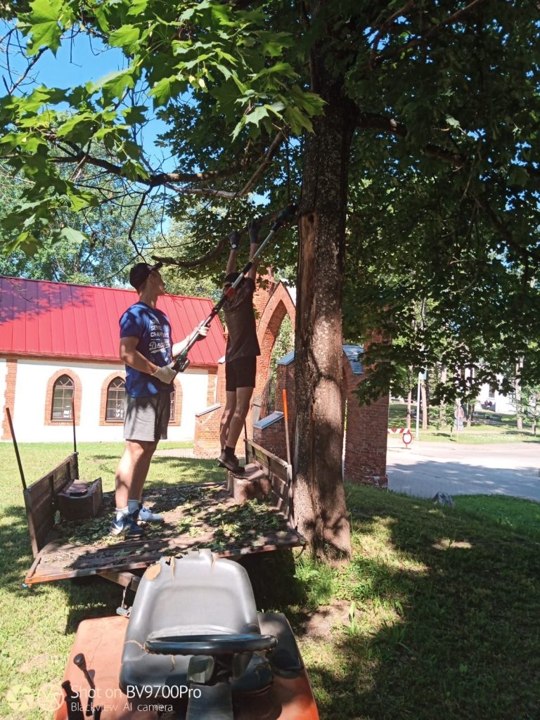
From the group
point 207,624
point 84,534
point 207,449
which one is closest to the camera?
point 207,624

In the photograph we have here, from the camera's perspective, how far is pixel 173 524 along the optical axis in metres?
5.19

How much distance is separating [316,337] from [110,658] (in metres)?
3.70

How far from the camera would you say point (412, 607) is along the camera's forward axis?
15.9 feet

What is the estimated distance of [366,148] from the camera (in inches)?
318

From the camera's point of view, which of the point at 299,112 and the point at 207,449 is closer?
the point at 299,112

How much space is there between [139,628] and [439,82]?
16.5ft

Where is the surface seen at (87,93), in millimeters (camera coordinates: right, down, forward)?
(-1134, -1659, 3398)

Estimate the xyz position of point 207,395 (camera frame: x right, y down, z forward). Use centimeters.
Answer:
(-304, 172, 2641)

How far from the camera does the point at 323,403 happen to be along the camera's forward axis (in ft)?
18.5

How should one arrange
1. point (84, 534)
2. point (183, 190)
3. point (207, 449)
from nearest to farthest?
point (84, 534) < point (183, 190) < point (207, 449)

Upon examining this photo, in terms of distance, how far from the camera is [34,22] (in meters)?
3.38

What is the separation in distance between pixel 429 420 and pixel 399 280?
3592cm

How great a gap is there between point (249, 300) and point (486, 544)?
13.3 feet

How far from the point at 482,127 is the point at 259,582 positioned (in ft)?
17.1

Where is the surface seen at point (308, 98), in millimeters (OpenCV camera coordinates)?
(252, -1720, 3590)

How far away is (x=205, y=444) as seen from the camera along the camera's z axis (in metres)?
21.0

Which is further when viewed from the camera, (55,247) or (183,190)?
(183,190)

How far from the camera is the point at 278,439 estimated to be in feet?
49.7

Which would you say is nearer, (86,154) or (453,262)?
(86,154)

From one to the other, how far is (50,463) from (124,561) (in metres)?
11.1

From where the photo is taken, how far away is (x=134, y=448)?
16.3 ft

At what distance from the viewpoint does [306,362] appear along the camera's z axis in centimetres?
573
